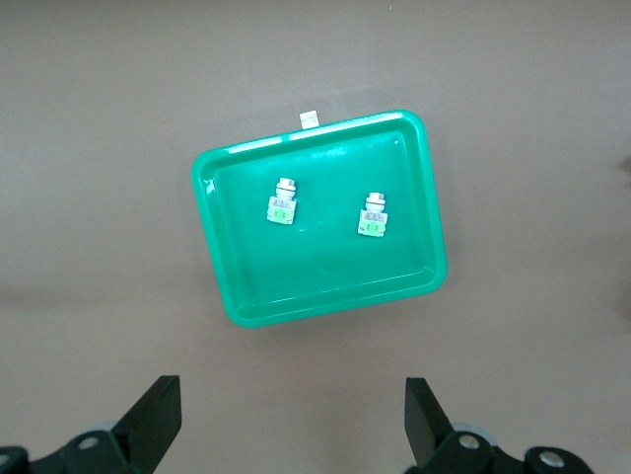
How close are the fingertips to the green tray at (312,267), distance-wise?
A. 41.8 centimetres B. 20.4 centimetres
A.
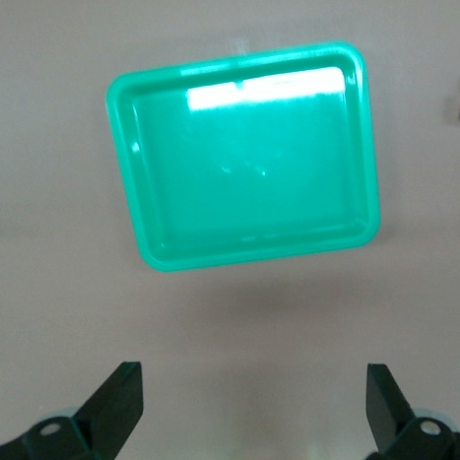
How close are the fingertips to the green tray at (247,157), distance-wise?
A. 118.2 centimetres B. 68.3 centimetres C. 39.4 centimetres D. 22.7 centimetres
C.
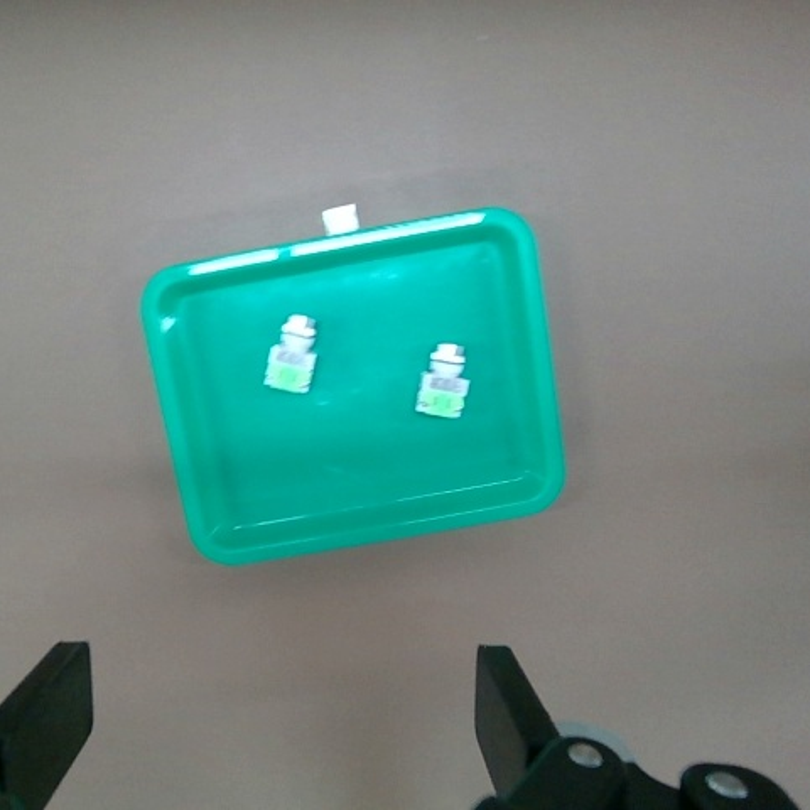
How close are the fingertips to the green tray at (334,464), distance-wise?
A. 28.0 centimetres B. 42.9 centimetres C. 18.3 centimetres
B.
